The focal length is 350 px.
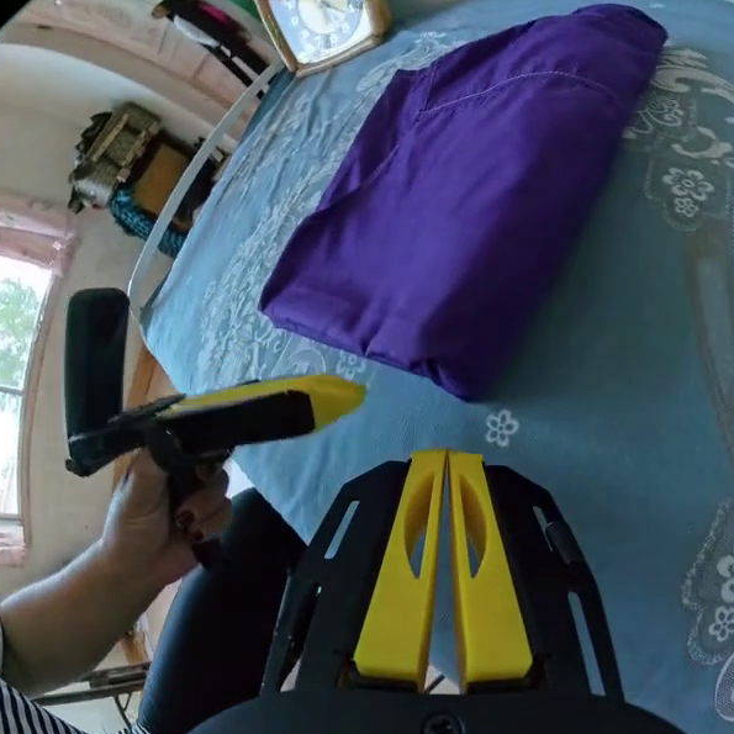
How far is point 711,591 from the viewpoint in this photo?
0.363 ft

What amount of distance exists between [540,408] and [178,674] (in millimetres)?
572

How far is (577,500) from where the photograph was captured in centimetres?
19.7

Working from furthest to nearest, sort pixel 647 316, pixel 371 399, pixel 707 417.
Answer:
1. pixel 371 399
2. pixel 647 316
3. pixel 707 417

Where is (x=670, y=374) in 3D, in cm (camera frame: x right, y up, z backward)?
(20.6, 0.9, -18.2)

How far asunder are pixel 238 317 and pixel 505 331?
528 millimetres

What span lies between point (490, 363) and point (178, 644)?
1.783 feet

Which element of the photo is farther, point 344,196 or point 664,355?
point 344,196

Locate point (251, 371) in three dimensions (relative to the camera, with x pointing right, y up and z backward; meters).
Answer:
(-0.188, -0.002, -0.564)

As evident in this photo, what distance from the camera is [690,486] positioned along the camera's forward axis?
148mm

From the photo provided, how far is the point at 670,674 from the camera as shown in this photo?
0.10m

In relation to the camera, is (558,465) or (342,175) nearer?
(558,465)

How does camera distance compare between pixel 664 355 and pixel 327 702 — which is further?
pixel 664 355

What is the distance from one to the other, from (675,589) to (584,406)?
0.15m

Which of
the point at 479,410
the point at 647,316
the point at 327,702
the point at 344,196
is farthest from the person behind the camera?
the point at 344,196

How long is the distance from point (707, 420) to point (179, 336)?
1.04m

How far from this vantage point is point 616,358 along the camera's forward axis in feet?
0.70

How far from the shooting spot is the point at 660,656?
0.11 metres

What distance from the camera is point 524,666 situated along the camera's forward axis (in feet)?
0.14

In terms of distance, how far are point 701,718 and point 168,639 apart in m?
0.63

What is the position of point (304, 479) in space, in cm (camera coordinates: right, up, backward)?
(-7.7, -12.7, -39.4)

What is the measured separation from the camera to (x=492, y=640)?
0.161ft

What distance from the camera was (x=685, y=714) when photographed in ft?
0.25
